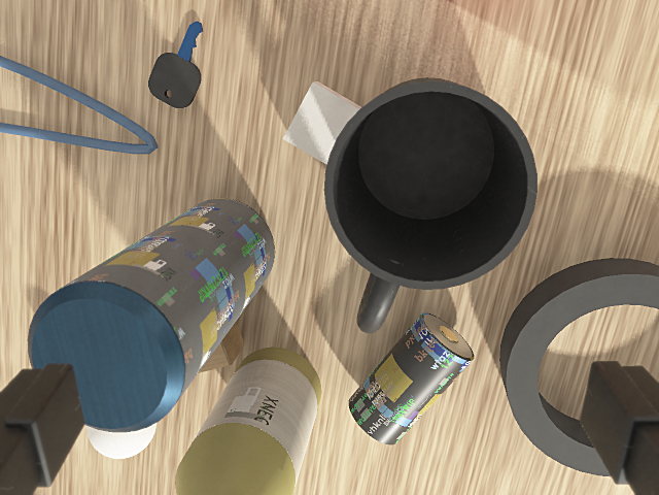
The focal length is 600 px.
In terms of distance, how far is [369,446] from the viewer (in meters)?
0.337

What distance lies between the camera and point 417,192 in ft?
0.949

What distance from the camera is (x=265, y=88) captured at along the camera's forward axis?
0.950 feet

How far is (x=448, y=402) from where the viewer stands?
0.323 metres

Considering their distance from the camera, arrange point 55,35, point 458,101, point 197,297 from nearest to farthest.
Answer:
point 197,297
point 458,101
point 55,35

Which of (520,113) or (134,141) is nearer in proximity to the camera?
(520,113)

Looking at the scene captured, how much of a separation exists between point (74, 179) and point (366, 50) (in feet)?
0.544

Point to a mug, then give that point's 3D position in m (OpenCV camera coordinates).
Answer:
[428,190], at (0.048, -0.027, 0.288)

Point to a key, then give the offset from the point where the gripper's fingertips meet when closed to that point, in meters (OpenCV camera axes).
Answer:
(177, 72), offset (-0.074, -0.114, 0.165)

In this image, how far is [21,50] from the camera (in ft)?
0.989

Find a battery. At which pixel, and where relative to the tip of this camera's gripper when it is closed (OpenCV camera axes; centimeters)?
[410, 378], offset (3.8, 3.2, 16.2)

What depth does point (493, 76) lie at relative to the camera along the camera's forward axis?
0.898ft

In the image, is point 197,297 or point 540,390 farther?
point 540,390

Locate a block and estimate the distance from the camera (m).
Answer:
(319, 121), 0.276 m

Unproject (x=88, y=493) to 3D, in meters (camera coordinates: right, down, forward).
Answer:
(-0.151, 0.153, 0.375)

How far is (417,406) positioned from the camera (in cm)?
29.1

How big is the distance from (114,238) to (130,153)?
1.94 inches

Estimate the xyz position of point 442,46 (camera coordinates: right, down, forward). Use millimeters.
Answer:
(51, -91, 273)

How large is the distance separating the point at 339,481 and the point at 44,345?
211mm

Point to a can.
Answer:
(153, 312)

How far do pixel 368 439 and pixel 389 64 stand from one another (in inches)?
7.90

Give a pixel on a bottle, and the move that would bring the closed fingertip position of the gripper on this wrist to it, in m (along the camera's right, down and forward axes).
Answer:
(254,429), offset (-0.032, 0.047, 0.131)

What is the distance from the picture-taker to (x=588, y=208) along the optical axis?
28.4cm
